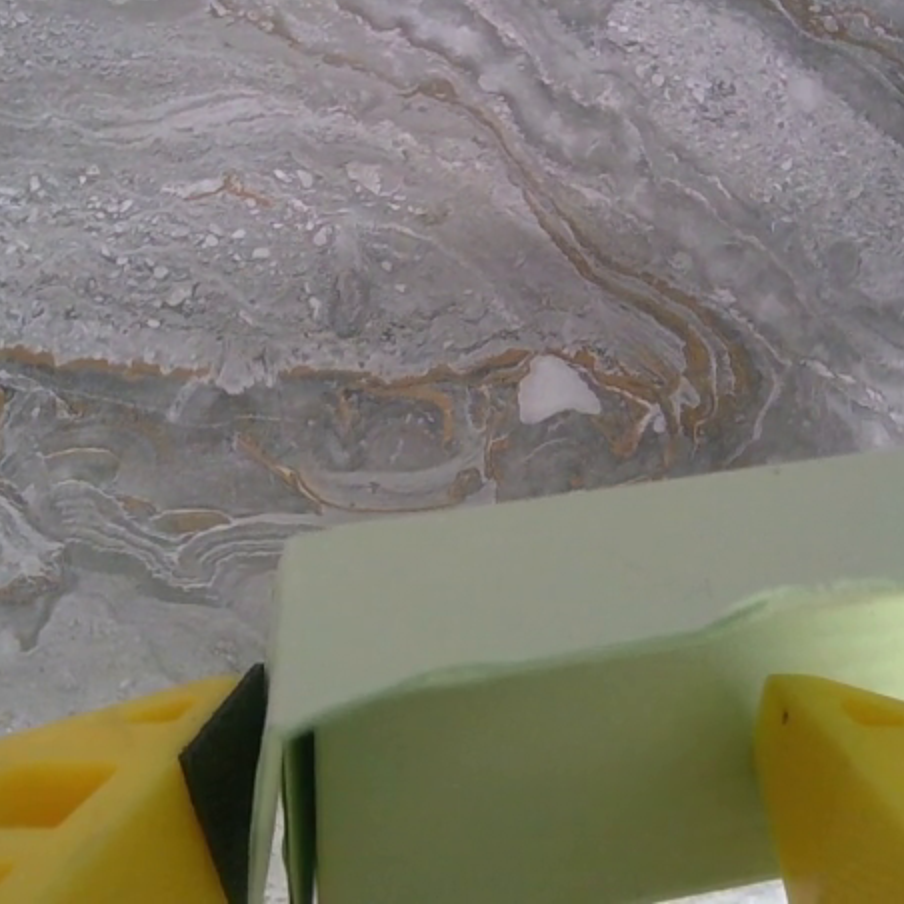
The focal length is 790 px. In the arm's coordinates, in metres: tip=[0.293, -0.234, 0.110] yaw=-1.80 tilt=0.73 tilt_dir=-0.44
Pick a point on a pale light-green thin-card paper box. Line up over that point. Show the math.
Pale light-green thin-card paper box: pixel (463, 715)
Spot straight below the gripper: (512, 720)
Error right in the picture ≈ -0.008 m
Error up in the picture ≈ 0.002 m
Picture right, in the arm's axes = (cos(yaw), sin(yaw)) = (cos(-1.80), sin(-1.80)) = (-0.227, -0.974)
Picture up, in the arm's axes = (-sin(yaw), cos(yaw)) = (0.974, -0.227)
Move = error right * picture right + error up * picture up = -0.008 * (-0.227, -0.974) + 0.002 * (0.974, -0.227) = (0.004, 0.007) m
New position = tip + move = (0.293, -0.234) + (0.004, 0.007) = (0.297, -0.227) m
Distance to move = sqrt(0.004^2 + 0.007^2) = 0.008 m
Lined up already (within 0.02 m)? 0.008 < 0.02, so yes
